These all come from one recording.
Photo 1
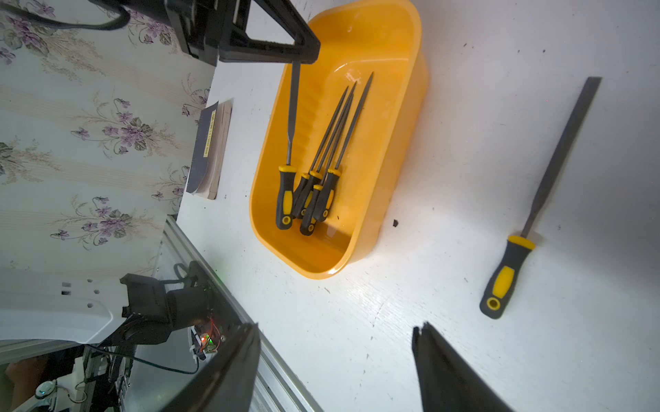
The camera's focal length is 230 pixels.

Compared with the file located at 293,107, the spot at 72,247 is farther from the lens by 10.9 in.
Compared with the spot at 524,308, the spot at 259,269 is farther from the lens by 7.5 in.
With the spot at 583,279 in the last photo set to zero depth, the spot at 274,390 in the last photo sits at 6.3 in.
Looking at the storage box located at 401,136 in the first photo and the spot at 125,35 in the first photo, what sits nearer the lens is the storage box located at 401,136 in the first photo.
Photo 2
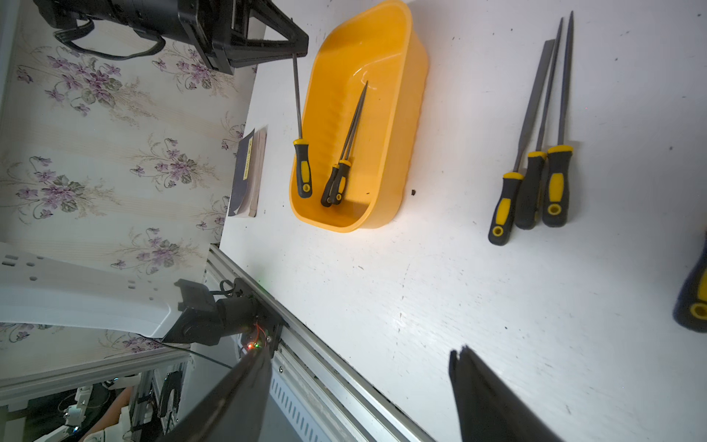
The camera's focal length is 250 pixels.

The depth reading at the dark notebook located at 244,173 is 22.0 in.
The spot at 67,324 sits 11.4 in from the camera.
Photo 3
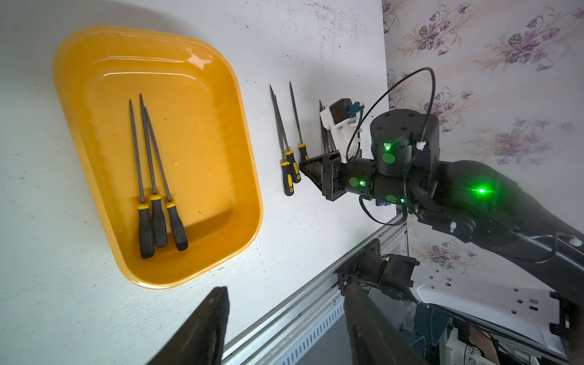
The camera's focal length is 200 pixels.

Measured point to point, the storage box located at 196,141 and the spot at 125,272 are 6.7 in apart.
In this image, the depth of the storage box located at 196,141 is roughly 11.5 in.
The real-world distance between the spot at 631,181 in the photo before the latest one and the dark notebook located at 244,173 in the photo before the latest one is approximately 23.2 in.
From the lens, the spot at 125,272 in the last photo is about 7.3 in away.
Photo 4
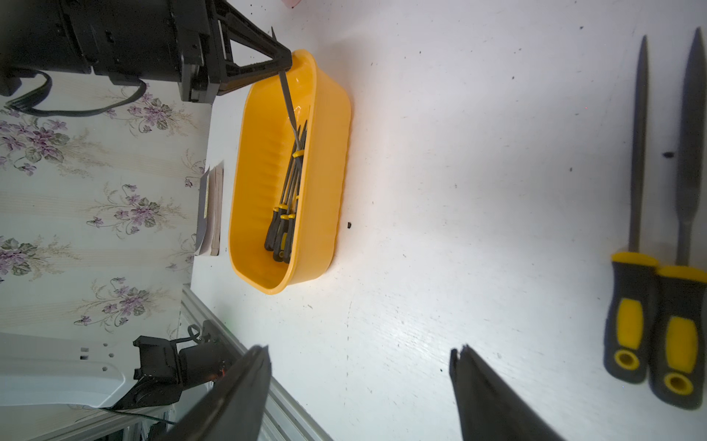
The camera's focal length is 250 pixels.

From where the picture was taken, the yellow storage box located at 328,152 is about 10.1 in away.
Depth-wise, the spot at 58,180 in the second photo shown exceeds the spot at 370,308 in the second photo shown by 6.7 in.
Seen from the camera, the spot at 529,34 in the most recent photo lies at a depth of 6.9 in.
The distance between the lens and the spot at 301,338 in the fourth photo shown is 12.5 in.
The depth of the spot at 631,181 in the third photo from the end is 6.9 in.
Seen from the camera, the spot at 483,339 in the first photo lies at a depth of 7.2 in.
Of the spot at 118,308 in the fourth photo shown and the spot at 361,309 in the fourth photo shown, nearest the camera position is the spot at 361,309 in the fourth photo shown.
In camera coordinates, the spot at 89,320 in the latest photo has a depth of 21.7 in.
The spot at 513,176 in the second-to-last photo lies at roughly 21.6 in from the camera.
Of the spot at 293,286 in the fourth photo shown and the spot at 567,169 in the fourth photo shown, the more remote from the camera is the spot at 293,286 in the fourth photo shown.
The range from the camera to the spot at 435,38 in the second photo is 11.7 in.
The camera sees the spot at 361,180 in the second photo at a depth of 13.5 in.
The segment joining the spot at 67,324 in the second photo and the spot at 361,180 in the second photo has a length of 15.2 in.
